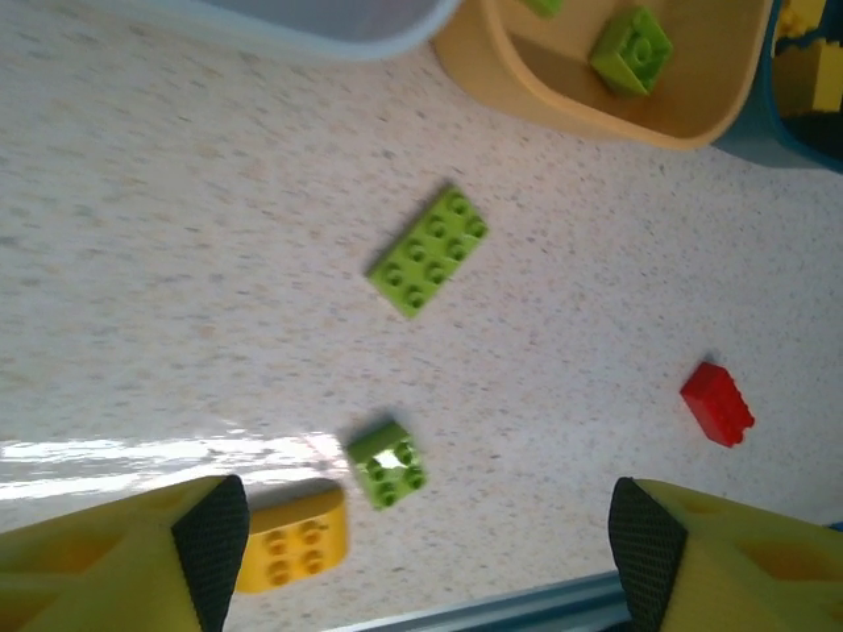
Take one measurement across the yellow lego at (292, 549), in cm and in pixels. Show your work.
Actual size ~ 3.6 cm
Edge pixels: (279, 506), (301, 579)
Size in the image = sqrt((301 - 279)**2 + (579 - 506)**2) = 76 px
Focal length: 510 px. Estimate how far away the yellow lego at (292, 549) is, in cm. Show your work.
Distance = focal length * actual size / size in the image = 510 * 3.6 / 76 = 24.2 cm
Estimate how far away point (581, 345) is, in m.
0.324
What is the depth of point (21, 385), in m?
0.196
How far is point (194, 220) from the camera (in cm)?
21.2
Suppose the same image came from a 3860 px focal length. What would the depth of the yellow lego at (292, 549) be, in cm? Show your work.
Distance = focal length * actual size / size in the image = 3860 * 3.6 / 76 = 182.8 cm
